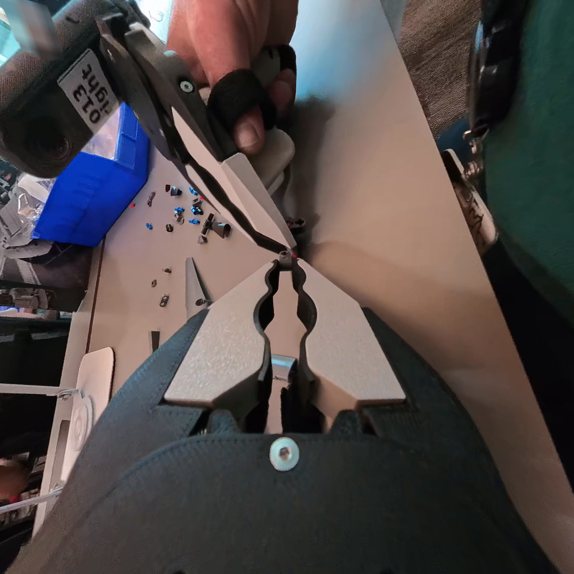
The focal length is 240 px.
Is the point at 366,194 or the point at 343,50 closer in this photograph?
the point at 366,194

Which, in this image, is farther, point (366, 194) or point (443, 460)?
point (366, 194)

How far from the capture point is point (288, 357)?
0.536ft

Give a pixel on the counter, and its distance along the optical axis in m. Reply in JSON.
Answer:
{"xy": [388, 217], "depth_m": 0.139}

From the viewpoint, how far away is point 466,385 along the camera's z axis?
4.08 inches

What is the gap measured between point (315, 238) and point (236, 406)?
0.127 metres

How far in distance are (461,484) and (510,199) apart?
0.305 feet

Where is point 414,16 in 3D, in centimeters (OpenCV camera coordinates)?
(52.6, -111.4, 99.1)

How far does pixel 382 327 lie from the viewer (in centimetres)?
8.6

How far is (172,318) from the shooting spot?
27.4 centimetres

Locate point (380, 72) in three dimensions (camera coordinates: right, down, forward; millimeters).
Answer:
(62, -144, 162)

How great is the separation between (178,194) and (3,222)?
42.7 cm

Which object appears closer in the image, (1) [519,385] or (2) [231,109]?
(1) [519,385]

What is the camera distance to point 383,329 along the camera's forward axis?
8.5cm

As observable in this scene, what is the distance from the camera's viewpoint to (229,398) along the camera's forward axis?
6.4 cm

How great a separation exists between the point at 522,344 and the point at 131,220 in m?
0.521

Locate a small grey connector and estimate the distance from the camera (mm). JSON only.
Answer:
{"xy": [285, 258], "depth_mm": 139}

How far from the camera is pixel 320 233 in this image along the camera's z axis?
168 millimetres

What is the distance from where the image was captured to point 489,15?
69mm
